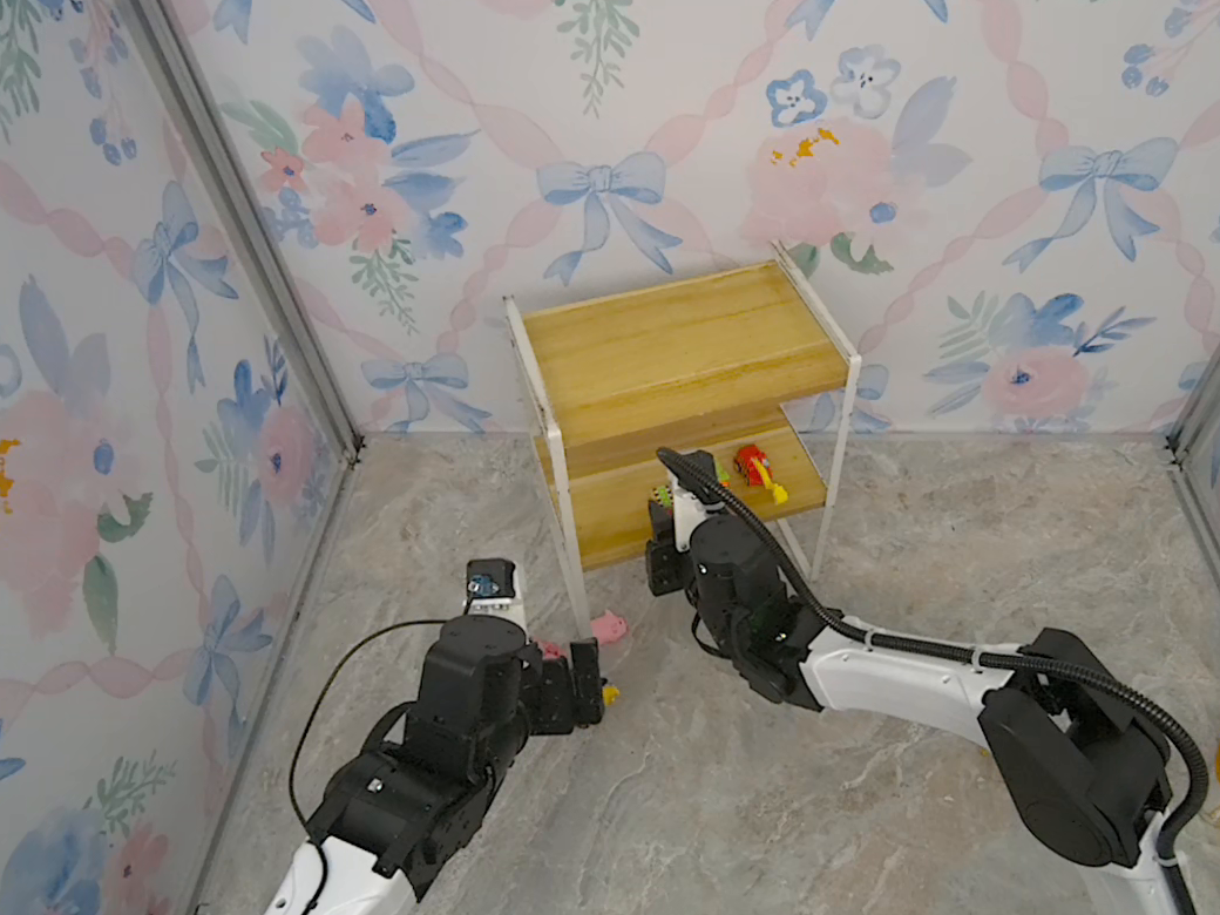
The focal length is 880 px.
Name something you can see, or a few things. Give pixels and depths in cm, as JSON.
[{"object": "left thin black cable", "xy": [373, 635], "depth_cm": 61.5}]
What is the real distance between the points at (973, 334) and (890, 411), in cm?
15.9
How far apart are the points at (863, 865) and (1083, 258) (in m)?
0.745
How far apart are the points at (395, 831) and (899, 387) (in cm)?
90.9
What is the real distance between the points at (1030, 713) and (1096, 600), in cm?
59.7
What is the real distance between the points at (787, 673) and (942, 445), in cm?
62.8
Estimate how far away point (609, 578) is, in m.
1.083
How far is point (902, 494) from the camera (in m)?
1.177
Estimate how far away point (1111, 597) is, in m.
1.074
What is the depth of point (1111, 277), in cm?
107.2
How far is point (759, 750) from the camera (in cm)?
94.6
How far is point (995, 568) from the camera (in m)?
1.101
